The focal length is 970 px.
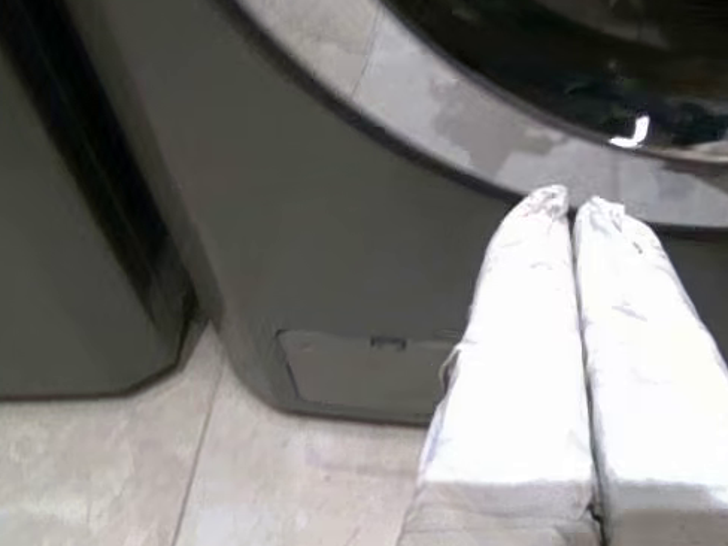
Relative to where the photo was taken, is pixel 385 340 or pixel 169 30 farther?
pixel 385 340

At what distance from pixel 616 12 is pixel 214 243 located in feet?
0.982

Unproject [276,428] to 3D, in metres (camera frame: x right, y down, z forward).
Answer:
(-0.070, 0.129, 0.831)

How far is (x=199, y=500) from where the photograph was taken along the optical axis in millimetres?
804

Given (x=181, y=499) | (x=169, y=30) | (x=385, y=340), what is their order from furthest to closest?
(x=181, y=499) → (x=385, y=340) → (x=169, y=30)

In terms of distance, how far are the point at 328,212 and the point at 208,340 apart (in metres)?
0.341

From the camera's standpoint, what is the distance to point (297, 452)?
81.6cm

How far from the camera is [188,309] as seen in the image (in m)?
0.860

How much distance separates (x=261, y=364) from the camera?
0.755 meters

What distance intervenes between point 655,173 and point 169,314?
0.453 metres

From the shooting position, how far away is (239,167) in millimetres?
560

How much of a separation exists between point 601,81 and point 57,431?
1.899ft

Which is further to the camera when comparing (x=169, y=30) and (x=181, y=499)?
(x=181, y=499)

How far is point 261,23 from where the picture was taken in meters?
0.458

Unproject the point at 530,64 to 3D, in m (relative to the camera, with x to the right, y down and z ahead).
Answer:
(0.079, -0.098, 0.458)

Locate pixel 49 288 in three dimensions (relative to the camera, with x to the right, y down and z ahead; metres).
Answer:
(-0.216, 0.011, 0.717)

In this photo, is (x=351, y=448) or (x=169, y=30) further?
(x=351, y=448)

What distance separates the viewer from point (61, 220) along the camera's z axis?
26.41 inches

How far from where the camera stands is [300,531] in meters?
0.779

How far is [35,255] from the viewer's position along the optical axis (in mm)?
687

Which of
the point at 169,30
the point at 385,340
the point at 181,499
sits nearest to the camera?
the point at 169,30

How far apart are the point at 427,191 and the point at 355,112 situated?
71 mm

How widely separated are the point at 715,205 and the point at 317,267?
0.249 metres
